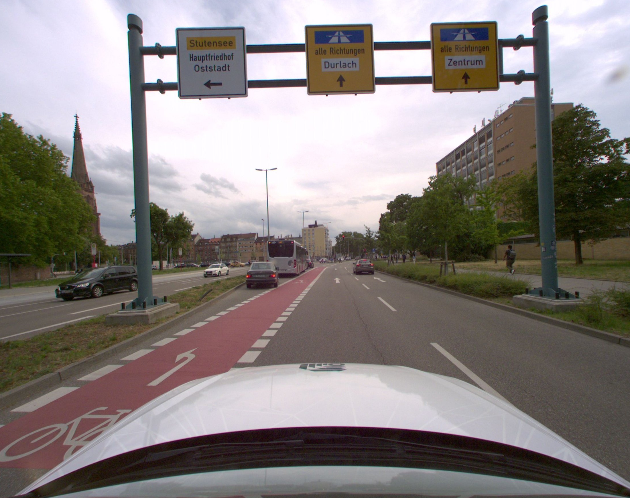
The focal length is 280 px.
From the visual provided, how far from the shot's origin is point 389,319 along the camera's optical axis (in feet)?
22.4

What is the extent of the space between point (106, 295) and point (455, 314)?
1691 cm

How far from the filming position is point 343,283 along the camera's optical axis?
17413mm

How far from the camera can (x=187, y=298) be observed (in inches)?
412

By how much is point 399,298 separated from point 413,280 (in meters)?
7.06

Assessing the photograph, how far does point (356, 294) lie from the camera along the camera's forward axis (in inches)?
462

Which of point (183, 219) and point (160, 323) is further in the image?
point (183, 219)

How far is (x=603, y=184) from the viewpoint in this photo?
19.8 m

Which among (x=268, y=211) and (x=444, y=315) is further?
(x=268, y=211)

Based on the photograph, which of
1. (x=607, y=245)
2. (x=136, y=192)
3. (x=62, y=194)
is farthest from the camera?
(x=62, y=194)

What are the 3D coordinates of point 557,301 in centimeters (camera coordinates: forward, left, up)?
(679, -603, -130)

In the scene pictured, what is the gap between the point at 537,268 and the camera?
17831mm

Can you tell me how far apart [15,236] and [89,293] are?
75.8 ft

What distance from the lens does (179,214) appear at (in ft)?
152

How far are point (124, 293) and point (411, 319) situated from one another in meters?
17.0

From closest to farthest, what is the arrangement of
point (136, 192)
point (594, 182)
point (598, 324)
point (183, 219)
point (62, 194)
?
point (598, 324)
point (136, 192)
point (594, 182)
point (62, 194)
point (183, 219)

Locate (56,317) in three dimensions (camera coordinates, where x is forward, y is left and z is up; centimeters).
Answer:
(893, 827, -217)

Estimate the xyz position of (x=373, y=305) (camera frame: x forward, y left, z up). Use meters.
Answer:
(8.94, -1.91, -1.82)

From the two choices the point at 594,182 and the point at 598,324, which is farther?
the point at 594,182

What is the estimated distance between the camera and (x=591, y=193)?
1847 cm

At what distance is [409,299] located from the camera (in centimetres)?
983

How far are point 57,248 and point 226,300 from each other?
1880 inches

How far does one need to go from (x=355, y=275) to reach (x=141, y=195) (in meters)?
20.2
